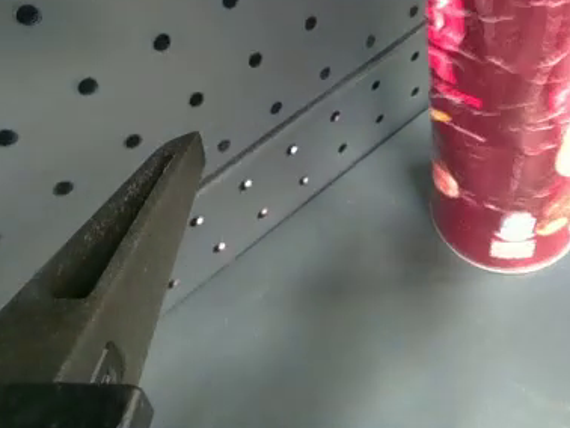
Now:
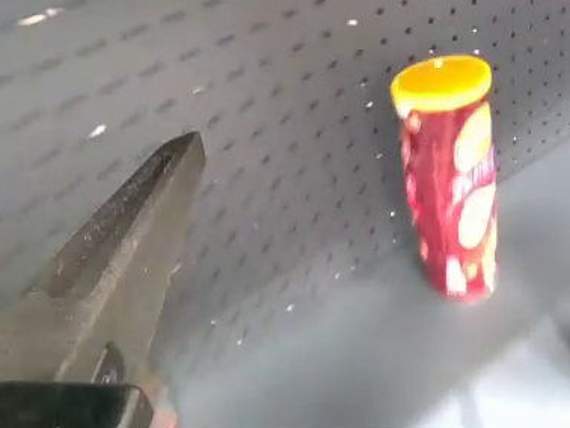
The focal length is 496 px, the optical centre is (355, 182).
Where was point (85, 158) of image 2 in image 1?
out of view
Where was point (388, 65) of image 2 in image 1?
out of view
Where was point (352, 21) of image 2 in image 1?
out of view
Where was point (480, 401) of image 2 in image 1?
out of view
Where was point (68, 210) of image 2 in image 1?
out of view
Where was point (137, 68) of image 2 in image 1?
out of view
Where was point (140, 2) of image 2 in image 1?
out of view
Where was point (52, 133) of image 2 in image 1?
out of view
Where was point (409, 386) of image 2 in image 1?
out of view
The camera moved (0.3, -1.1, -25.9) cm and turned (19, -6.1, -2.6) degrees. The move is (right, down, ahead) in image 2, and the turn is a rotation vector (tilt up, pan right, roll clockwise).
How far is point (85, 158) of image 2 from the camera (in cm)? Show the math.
In image 1: out of view, so can't triangulate
Estimated depth ≈ 29.9 cm
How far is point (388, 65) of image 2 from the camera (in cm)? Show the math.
In image 1: out of view, so can't triangulate
Estimated depth ≈ 40.3 cm
